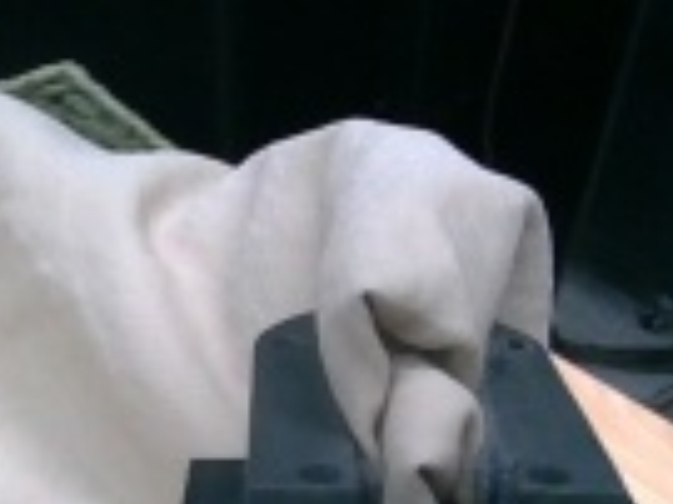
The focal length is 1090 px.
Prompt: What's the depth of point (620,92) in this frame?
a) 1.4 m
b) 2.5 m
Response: a) 1.4 m

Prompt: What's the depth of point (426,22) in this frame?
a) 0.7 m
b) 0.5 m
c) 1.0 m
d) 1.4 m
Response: d) 1.4 m

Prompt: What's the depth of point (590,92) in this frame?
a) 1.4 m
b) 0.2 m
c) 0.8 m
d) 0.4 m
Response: a) 1.4 m

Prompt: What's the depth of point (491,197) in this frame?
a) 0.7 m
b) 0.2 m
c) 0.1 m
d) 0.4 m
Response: c) 0.1 m

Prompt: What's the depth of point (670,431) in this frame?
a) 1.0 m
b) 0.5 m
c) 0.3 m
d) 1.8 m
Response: b) 0.5 m

